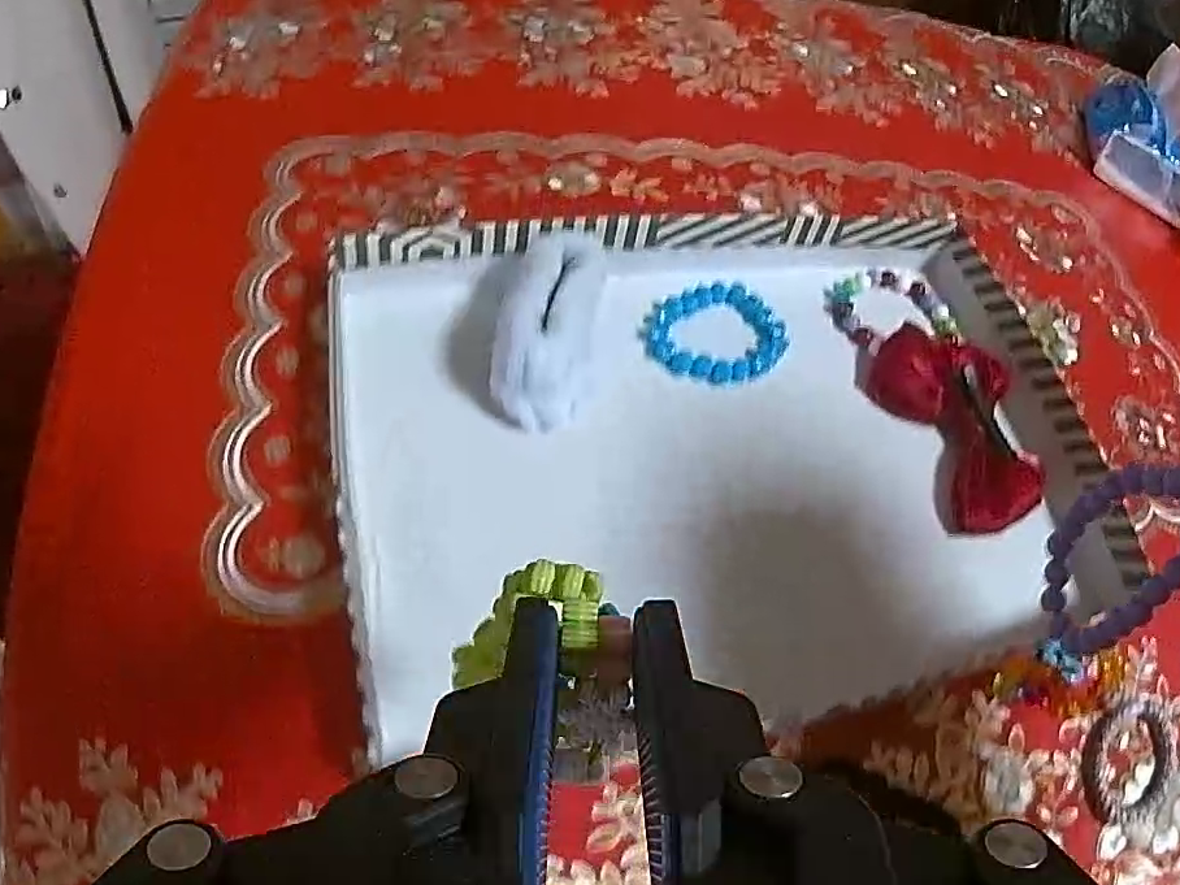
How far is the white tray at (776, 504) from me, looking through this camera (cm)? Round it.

32 centimeters.

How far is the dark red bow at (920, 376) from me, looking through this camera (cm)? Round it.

35 centimeters.

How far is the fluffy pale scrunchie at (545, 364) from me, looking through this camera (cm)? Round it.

29 centimeters.

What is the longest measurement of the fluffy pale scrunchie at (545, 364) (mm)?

82 millimeters.

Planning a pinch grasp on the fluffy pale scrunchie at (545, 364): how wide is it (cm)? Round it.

4 centimeters.

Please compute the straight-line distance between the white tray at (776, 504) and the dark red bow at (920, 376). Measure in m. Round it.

0.10 meters.

